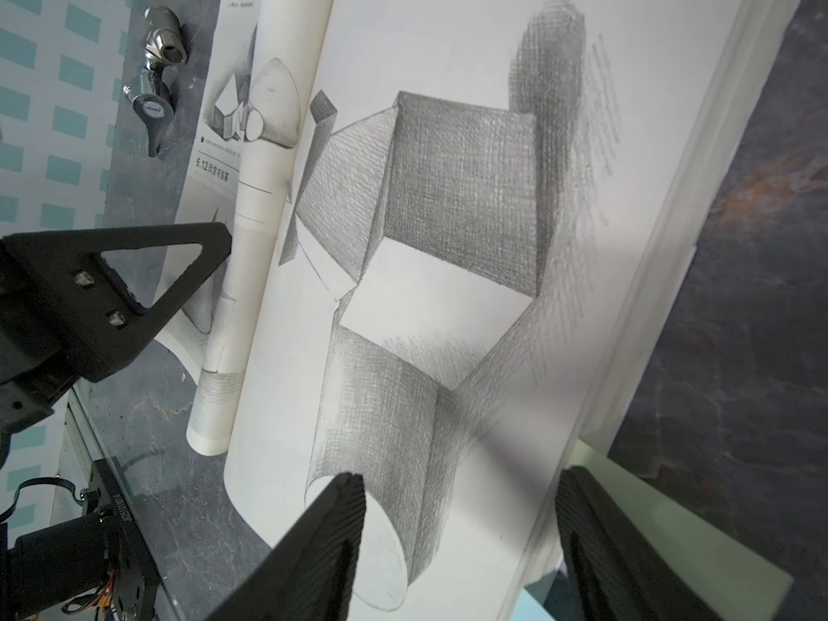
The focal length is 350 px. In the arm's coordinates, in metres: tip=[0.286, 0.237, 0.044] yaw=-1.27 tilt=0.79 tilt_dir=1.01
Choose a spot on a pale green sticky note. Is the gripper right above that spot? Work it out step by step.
Pale green sticky note: pixel (670, 532)
Spot straight below the gripper: (506, 470)
Error right in the picture ~ 0.046 m
Error up in the picture ~ -0.010 m
Picture right, in the arm's axes = (cos(yaw), sin(yaw)) = (cos(-1.27), sin(-1.27)) = (0.296, -0.955)
Picture up, in the arm's axes = (-sin(yaw), cos(yaw)) = (0.955, 0.296)
Move = error right * picture right + error up * picture up = 0.046 * (0.296, -0.955) + (-0.010) * (0.955, 0.296) = (0.004, -0.047) m
Target = tip + move = (0.286, 0.237) + (0.004, -0.047) = (0.290, 0.190) m
Length of the move = sqrt(0.004**2 + (-0.047)**2) = 0.047 m
Lined up (within 0.02 m)? 0.047 >= 0.02, so no
